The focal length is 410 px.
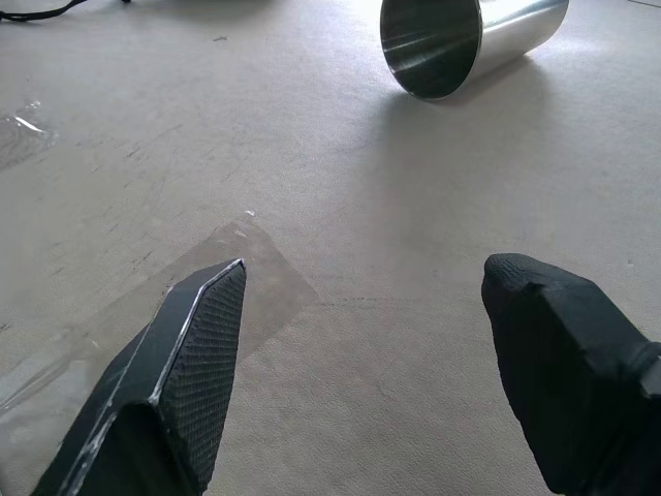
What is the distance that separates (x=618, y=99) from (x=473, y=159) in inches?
4.28

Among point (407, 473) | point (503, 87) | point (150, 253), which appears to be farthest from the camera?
point (503, 87)

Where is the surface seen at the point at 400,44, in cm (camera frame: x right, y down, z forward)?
(4.1, -11.4, 22.8)

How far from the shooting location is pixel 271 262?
0.158 metres

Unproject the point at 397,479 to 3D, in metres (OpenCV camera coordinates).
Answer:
(0.019, 0.061, 0.110)

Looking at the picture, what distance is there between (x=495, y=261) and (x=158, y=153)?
17.3cm

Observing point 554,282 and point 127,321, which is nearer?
point 554,282

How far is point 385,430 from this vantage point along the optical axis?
0.389 ft

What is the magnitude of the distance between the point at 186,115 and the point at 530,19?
18.8cm

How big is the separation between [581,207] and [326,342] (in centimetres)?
12.7

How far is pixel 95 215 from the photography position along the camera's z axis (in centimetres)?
17.8

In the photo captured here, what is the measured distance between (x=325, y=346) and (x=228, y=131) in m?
0.132

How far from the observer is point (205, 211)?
0.582ft

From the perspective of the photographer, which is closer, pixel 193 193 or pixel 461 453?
pixel 461 453

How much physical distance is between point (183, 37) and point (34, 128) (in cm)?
12.3

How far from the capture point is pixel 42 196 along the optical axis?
0.188 metres

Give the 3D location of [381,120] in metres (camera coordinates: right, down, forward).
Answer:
(0.030, -0.070, 0.222)

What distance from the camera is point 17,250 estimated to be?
0.167 m

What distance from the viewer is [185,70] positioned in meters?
0.259

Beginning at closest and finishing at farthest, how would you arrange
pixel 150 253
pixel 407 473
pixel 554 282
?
1. pixel 554 282
2. pixel 407 473
3. pixel 150 253

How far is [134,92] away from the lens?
24.5 centimetres

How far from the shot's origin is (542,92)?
0.239m
